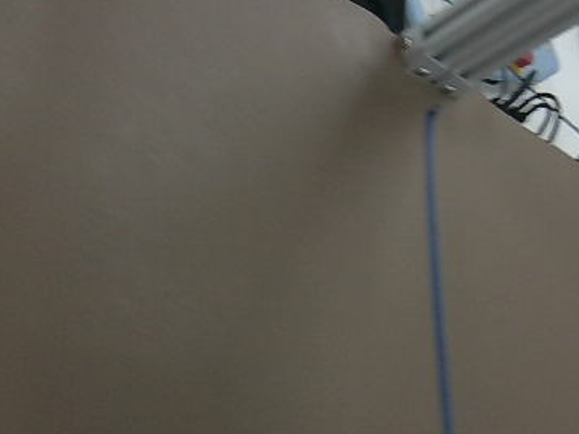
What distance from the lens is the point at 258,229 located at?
0.45 metres

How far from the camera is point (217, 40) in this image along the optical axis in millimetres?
479

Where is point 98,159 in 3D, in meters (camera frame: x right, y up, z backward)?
(-0.098, 0.029, -0.395)

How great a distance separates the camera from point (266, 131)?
0.48 m

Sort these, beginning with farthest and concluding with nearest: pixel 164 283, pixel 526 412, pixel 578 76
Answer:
pixel 578 76 → pixel 526 412 → pixel 164 283

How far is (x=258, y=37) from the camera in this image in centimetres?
50.4

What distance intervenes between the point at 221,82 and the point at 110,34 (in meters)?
0.07

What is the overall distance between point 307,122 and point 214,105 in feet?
0.25

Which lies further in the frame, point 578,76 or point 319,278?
point 578,76

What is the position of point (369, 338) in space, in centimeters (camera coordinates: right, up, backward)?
(5.1, -7.8, -47.5)

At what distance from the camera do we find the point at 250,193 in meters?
0.45

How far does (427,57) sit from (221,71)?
0.19 meters

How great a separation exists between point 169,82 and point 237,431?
0.661 feet

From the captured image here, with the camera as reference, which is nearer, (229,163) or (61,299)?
(61,299)

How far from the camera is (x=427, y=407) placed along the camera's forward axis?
0.49 metres

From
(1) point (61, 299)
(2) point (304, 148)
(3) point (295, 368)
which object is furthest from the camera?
(2) point (304, 148)

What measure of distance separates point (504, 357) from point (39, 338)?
355 mm

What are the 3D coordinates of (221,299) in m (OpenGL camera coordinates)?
(-0.037, -0.046, -0.413)

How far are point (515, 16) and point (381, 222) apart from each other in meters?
0.18

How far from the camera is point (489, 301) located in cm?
57.2

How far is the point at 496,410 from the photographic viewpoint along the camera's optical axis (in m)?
0.53

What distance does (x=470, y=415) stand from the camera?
0.51m

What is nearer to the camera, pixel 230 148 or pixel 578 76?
pixel 230 148
